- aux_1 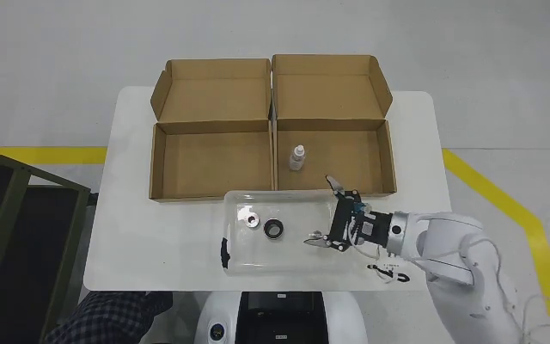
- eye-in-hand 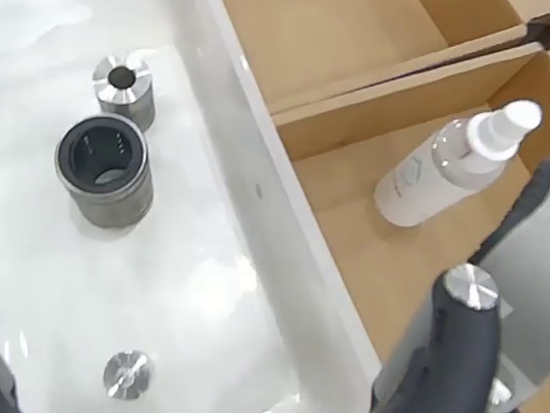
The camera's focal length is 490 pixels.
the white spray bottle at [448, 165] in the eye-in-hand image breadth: 40 millimetres.
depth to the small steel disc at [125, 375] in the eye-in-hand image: 253 millimetres.
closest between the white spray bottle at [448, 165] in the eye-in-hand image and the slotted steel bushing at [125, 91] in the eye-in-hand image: The white spray bottle.
